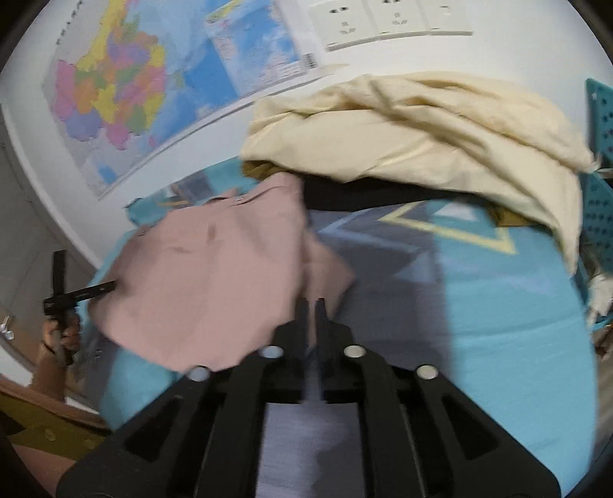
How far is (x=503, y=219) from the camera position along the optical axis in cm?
16.8

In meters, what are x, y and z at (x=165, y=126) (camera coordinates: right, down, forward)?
(-0.307, -0.266, 0.404)

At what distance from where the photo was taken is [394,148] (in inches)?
8.26

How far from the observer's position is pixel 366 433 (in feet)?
0.149

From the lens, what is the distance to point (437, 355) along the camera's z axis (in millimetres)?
142

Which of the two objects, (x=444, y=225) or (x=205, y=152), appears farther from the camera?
(x=205, y=152)

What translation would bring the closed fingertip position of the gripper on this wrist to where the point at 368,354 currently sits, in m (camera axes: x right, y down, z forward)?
(0.021, 0.000, -0.055)

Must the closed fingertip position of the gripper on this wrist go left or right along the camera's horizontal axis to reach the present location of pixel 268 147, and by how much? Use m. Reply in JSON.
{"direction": "left", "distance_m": 0.051}

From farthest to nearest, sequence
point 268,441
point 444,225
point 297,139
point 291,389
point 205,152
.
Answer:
1. point 205,152
2. point 297,139
3. point 444,225
4. point 268,441
5. point 291,389

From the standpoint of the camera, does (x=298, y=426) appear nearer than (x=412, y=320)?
Yes

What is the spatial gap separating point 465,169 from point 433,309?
13.0 cm

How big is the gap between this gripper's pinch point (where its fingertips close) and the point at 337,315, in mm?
82

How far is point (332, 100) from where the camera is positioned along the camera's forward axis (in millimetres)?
239

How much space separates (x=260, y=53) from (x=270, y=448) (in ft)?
1.621

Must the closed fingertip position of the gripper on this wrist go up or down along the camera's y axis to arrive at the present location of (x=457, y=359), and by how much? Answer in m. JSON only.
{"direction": "down", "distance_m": 0.047}

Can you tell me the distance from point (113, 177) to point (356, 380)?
32.85 inches

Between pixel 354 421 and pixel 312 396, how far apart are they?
0.125ft

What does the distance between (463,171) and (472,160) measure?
1.6 cm

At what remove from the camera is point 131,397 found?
195 mm

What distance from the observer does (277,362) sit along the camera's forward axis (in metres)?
0.074

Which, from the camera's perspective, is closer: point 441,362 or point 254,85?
point 441,362

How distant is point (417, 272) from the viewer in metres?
0.199

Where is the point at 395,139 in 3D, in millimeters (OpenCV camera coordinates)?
(90, -108, 208)

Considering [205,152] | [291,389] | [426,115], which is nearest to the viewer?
[291,389]

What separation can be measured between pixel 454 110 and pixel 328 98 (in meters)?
0.145

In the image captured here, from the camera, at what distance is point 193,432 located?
0.045 meters

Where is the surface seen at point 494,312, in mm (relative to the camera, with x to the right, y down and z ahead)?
(154, 53, 143)
